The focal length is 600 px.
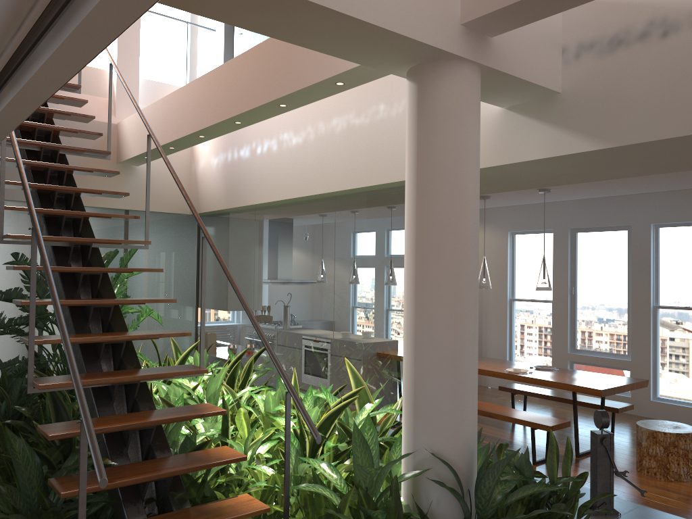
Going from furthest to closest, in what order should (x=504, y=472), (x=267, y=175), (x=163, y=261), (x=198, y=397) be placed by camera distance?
(x=163, y=261), (x=267, y=175), (x=198, y=397), (x=504, y=472)

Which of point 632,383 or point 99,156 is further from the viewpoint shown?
point 632,383

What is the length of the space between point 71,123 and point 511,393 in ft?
17.8

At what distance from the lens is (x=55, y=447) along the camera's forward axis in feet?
10.2

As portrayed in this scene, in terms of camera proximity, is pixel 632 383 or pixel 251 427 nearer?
pixel 251 427

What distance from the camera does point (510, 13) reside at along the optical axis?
2372 millimetres

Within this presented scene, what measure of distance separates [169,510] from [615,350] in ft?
21.7

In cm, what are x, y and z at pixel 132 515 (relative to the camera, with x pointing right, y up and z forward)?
(-85, -101, 237)

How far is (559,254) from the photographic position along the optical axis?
818cm

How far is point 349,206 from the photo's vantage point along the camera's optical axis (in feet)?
14.6

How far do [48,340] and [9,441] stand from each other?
1.48 feet

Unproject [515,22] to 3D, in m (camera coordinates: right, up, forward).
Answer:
(0.69, 0.97, 2.45)

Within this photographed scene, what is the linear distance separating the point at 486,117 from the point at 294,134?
6.26 ft

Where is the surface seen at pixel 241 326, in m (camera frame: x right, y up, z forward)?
(-0.99, -0.64, 5.66)

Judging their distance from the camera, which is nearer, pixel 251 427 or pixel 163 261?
pixel 251 427

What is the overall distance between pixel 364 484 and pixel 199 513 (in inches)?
27.0

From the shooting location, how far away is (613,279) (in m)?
7.67

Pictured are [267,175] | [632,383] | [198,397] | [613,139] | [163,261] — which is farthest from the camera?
[163,261]

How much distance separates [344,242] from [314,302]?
1.93ft

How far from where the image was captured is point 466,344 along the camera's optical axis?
2517mm

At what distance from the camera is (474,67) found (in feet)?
8.42

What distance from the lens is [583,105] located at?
2866 millimetres

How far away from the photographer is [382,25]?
7.23 ft
